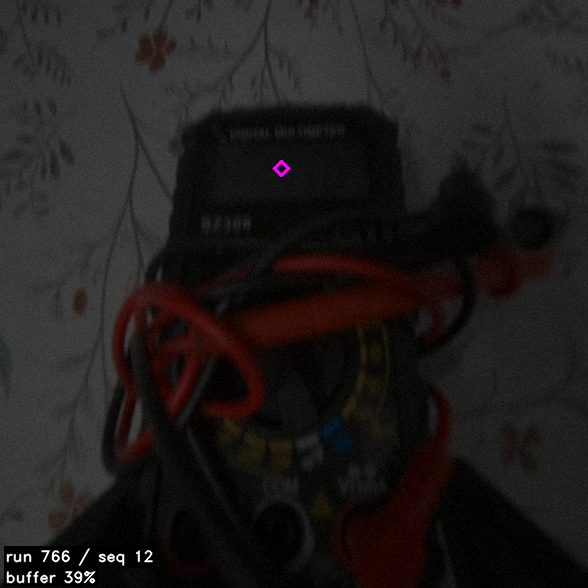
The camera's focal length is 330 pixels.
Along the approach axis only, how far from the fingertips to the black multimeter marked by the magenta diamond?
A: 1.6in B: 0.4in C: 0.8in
A
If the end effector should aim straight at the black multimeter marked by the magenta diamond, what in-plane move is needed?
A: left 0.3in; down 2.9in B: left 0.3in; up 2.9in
B
